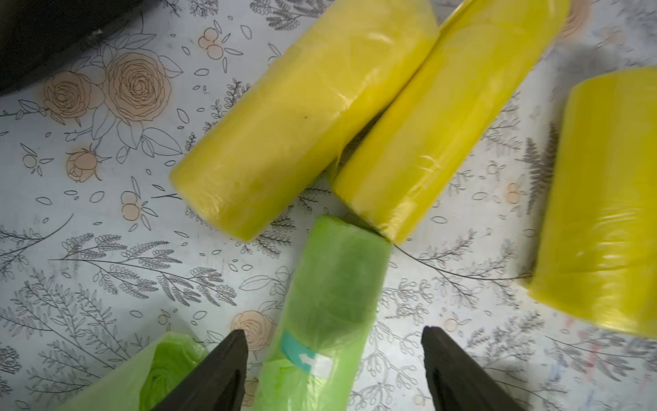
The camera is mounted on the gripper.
[request] How far forward of the tool tip is the labelled yellow roll at 496,36, along the tool axis? Round it.
[reply] 7cm
[request] hand lined up w/ the green roll at 309,371 to within 4.4cm? True or false?
[reply] true
[request] gripper has to go right for the labelled yellow roll at 496,36? True or false?
[reply] true
[request] in gripper frame, up/down to the labelled yellow roll at 496,36? Round it.
[reply] 11cm up
